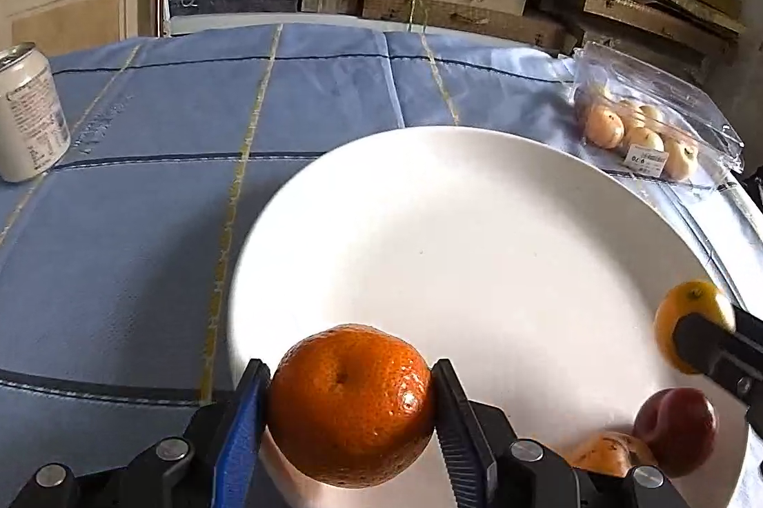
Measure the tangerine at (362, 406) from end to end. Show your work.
Actual span ≈ 4.4 cm
Opposite edges: (267, 406), (434, 406)
Apparent span = 434 - 267 = 167 px
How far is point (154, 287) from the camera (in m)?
0.193
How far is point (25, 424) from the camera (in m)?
0.137
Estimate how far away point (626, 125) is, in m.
0.318
